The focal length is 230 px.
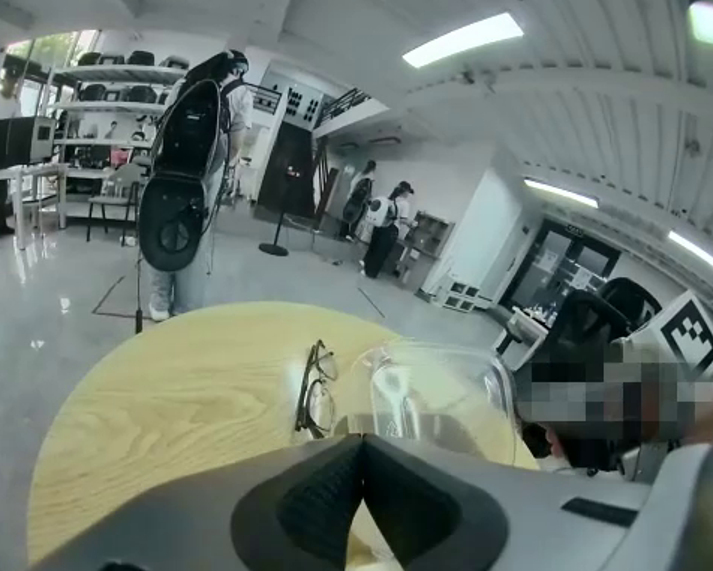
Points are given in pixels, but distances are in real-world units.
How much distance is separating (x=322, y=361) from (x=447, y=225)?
12.074 feet

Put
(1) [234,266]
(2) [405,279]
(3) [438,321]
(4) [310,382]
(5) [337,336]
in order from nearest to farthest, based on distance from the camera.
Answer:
1. (4) [310,382]
2. (5) [337,336]
3. (1) [234,266]
4. (3) [438,321]
5. (2) [405,279]

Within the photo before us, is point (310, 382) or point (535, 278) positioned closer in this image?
point (310, 382)

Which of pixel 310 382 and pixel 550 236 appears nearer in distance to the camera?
pixel 310 382

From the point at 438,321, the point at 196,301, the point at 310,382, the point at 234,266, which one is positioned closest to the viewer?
the point at 310,382

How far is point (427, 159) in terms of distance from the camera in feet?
12.958

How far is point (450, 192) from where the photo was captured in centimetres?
355.9

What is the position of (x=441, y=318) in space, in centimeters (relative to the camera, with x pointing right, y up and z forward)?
(120.2, -45.0, 306.7)

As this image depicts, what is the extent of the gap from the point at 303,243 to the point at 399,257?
5.649 feet

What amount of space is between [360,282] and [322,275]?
0.563 metres

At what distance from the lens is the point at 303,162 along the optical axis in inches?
237.43

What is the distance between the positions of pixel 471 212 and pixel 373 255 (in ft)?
5.601

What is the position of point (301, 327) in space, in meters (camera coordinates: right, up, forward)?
(-0.094, -0.071, 0.379)

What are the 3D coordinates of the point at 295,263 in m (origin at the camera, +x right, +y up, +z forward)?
(-0.783, 0.300, 2.908)

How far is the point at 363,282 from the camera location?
3182mm

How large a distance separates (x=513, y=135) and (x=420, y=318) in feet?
9.717

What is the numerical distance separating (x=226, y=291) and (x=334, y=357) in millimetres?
1709

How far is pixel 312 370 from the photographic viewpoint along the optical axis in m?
0.304

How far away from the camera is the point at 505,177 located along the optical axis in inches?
129.21

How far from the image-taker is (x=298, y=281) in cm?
242.1

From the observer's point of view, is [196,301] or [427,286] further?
[427,286]

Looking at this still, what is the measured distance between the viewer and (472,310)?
4.323 meters

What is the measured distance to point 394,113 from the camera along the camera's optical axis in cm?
334.3
